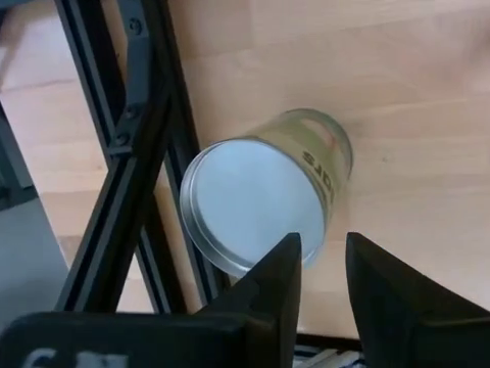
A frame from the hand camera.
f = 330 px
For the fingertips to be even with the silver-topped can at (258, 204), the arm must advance forty-two millimetres.
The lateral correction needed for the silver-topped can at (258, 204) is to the left.
